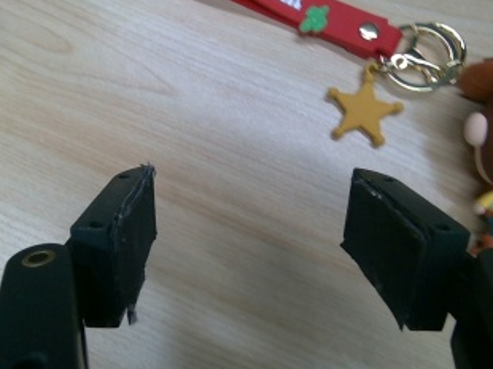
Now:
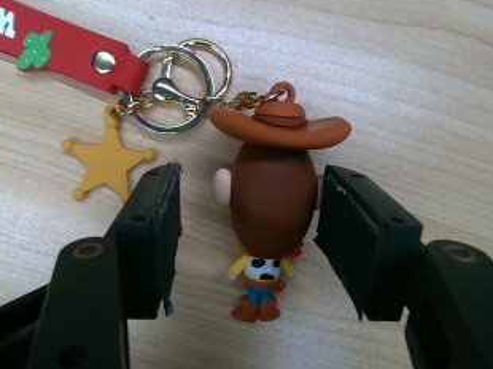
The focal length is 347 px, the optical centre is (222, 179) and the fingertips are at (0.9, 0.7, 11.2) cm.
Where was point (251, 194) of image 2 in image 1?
out of view
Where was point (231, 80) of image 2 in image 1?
[464, 55]
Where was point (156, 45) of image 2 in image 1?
[408, 22]
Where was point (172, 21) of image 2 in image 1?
[417, 10]
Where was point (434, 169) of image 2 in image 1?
out of view
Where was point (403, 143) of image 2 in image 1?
out of view
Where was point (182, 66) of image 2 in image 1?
[423, 44]
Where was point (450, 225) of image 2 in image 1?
out of view
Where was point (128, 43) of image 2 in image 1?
[387, 19]
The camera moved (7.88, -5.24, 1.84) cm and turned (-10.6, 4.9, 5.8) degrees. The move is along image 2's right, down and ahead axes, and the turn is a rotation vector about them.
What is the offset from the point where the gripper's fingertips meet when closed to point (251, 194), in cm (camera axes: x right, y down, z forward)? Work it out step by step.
Same point in image 1: out of view, so can't triangulate
Estimated depth ≈ 10.1 cm
Right of the camera = (x - centre x) × depth / focal length = (251 - 222) × 10.1 / 347 = 0.8 cm
Down from the camera = (y - centre y) × depth / focal length = (194 - 179) × 10.1 / 347 = 0.4 cm
Offset = (right, down, depth) - fingertips = (0.8, 0.4, 10.1) - (0.9, 0.7, 11.2) = (-0.1, -0.3, -1.1) cm
Would closing now pinch that exact spot? yes
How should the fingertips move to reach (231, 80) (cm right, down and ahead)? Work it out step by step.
Same point in image 1: (464, 55)
Lens distortion: small
Corrected for the turn = (464, 55) rotated by (10.6, -4.9, -5.8) degrees = (425, -38)
Shift in x = 425 - 231 = 194 px
Pixels from centre = 425 - 222 = 203 px
Depth = (focal length × move right - pixels from centre × move ahead) / shift = (347 × 7.88 - 203 × 1.84) / 194 = (2734.36 - 373.52) / 194 = 2360.84 / 194 = 12.2 cm
Right of the camera = (x - centre x) × depth / focal length = (231 - 222) × 12.2 / 347 = 0.3 cm
Down from the camera = (y - centre y) × depth / focal length = (80 - 179) × 12.2 / 347 = -3.5 cm
Offset = (right, down, depth) - fingertips = (0.3, -3.5, 12.2) - (0.9, 0.7, 11.2) = (-0.6, -4.2, 1.0) cm
Would closing now pinch that exact spot? no
